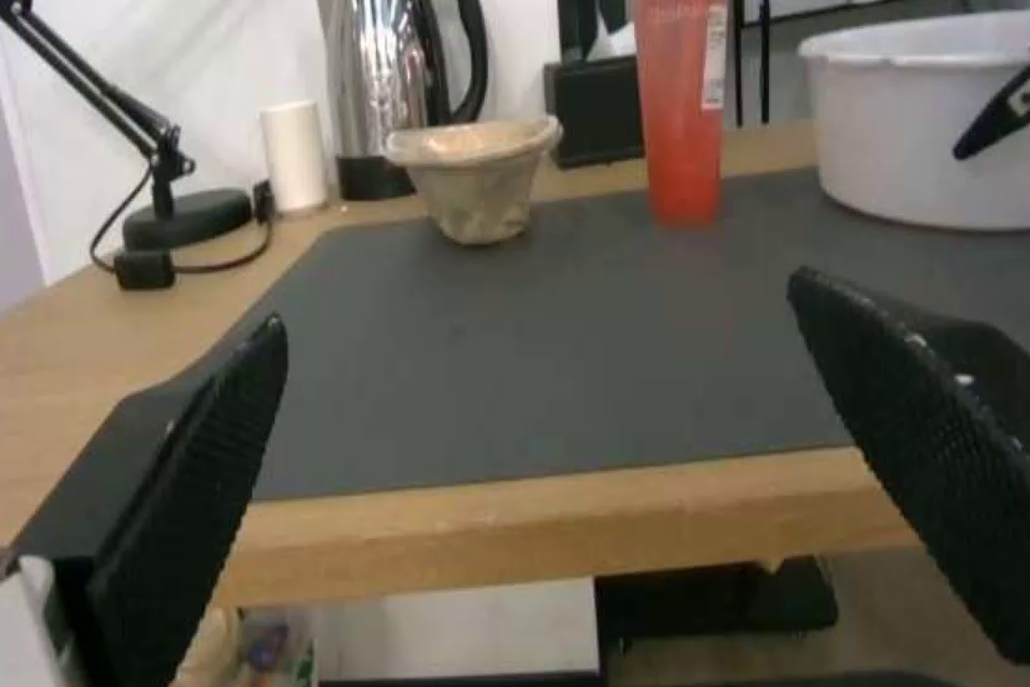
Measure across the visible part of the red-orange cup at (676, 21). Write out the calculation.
True span ≈ 7.1 cm
Endpoints: (632, 19), (727, 25)
Span in the image = √((727 - 632)² + (25 - 19)²) = 95 px
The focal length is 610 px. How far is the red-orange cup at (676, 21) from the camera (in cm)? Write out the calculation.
Distance from the camera = focal length · true span / span in the image = 610 · 7.1 / 95 = 45.6 cm
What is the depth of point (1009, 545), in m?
0.073
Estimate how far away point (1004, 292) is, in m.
0.317
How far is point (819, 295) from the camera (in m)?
0.113
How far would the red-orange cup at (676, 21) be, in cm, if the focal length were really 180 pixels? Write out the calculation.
Distance from the camera = focal length · true span / span in the image = 180 · 7.1 / 95 = 13.5 cm
